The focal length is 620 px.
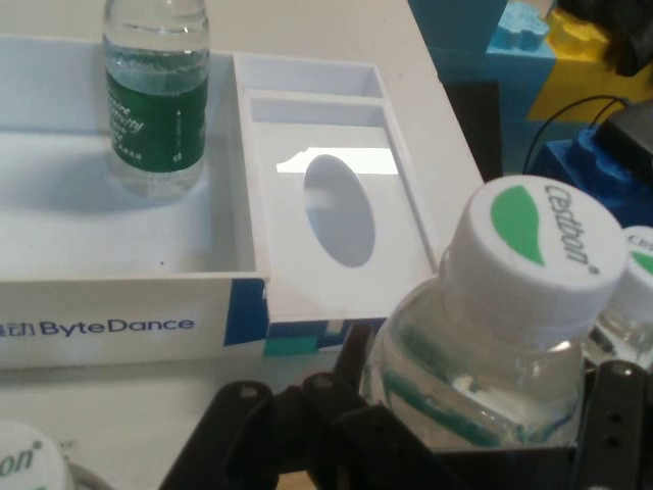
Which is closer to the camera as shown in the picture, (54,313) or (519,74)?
(54,313)

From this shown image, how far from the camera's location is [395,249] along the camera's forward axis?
1.150ft

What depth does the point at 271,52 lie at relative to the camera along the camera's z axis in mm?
586

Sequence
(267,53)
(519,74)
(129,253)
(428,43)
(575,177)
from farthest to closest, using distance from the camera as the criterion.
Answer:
(519,74) → (428,43) → (575,177) → (267,53) → (129,253)

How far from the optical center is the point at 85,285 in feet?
0.950

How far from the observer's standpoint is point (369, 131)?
41.6cm

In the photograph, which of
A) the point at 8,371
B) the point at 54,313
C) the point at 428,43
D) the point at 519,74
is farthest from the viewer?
the point at 519,74

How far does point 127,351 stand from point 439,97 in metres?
0.388

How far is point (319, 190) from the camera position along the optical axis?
38.0 centimetres

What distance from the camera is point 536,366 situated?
0.139 m

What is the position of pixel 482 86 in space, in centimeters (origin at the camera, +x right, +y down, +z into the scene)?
(29.4, -30.2, 118.7)

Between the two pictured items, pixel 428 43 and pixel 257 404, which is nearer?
pixel 257 404

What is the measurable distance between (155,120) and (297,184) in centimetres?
9.3

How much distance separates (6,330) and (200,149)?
0.563ft

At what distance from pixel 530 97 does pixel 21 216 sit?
1.098 meters

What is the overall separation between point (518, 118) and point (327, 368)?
1.072m

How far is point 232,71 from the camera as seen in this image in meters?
0.428

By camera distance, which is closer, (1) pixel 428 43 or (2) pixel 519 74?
(1) pixel 428 43

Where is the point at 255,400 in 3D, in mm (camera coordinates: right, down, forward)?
(-15, 33, 128)

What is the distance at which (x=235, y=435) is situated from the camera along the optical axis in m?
0.116

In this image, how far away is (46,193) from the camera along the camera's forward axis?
1.365 feet

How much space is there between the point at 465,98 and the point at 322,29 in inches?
23.66

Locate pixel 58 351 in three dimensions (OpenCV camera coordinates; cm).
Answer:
(-14.2, 5.7, 32.8)
